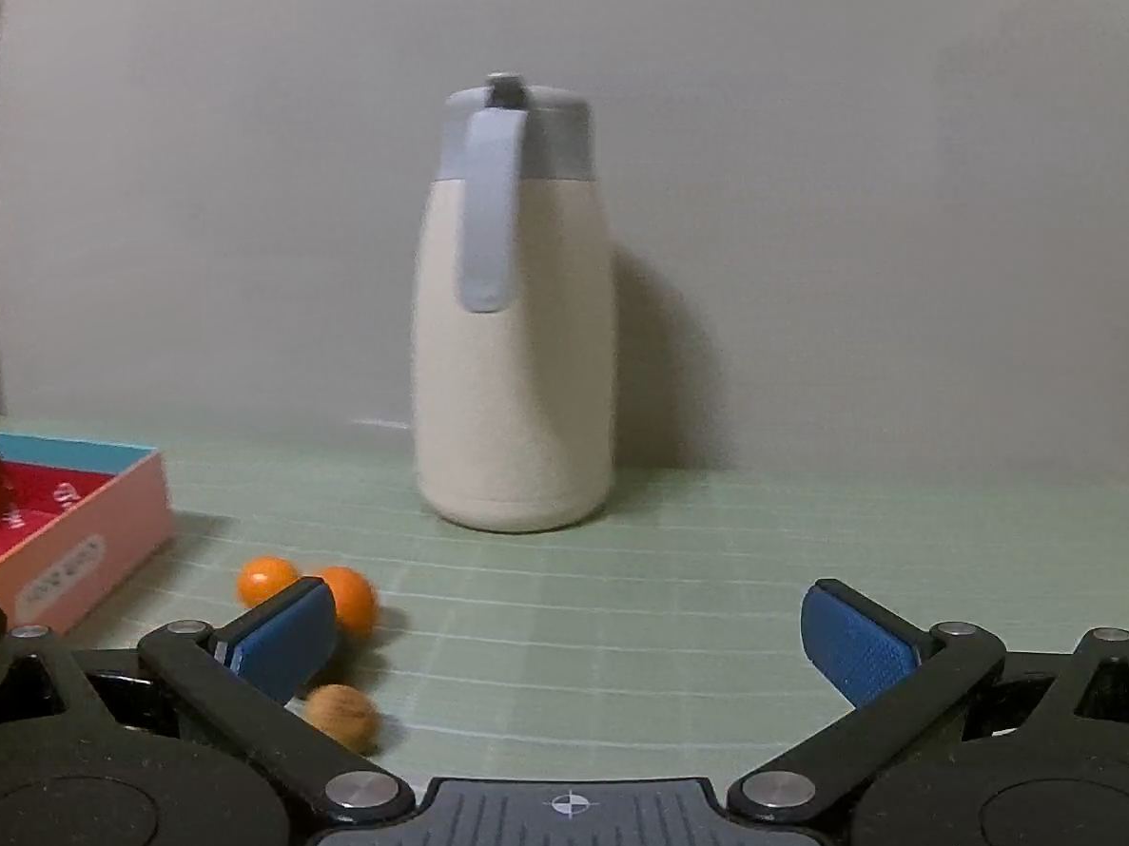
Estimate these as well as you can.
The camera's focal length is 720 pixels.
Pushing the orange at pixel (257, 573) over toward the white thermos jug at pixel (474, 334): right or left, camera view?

right

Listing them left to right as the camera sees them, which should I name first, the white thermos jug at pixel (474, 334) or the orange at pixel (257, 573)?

the orange

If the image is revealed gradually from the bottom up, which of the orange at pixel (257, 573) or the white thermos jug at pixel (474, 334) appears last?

the white thermos jug

